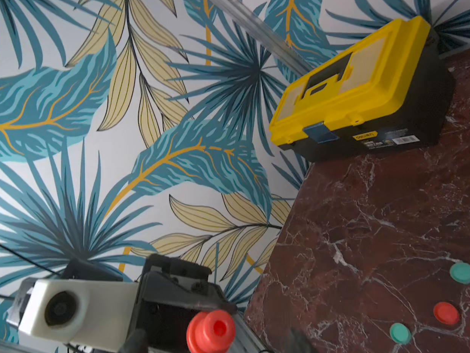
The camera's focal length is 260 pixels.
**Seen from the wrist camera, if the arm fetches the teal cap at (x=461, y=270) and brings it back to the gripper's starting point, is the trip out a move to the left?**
no

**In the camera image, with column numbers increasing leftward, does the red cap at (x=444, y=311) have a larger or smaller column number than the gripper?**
smaller

